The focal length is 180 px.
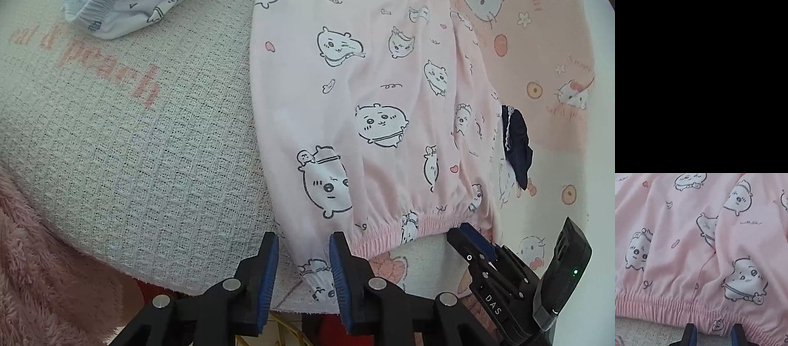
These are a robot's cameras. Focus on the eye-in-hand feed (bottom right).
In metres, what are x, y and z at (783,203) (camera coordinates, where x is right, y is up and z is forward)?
(0.076, 0.056, 0.150)

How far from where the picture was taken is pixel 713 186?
0.174m

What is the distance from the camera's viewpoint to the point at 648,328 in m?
0.127

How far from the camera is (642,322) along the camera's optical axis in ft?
0.429

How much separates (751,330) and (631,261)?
11.4cm

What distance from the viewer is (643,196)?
184 mm

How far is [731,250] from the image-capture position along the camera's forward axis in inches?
5.22

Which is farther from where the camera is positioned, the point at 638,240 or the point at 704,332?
the point at 638,240

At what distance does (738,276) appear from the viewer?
12.0cm

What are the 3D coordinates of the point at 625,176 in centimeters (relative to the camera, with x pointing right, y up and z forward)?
(-10.9, 12.1, 21.5)

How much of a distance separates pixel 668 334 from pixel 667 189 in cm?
14.8

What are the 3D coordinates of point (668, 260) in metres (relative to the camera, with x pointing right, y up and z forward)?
(-0.027, -0.001, 0.140)

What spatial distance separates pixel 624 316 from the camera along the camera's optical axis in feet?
0.421

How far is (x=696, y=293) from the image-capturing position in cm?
12.6

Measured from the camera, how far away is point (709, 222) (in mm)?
152

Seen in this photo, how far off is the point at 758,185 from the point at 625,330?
0.180 m

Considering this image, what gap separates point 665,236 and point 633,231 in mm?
38

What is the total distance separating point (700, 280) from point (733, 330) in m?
0.046

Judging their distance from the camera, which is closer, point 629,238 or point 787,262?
point 787,262

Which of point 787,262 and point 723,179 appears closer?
point 787,262
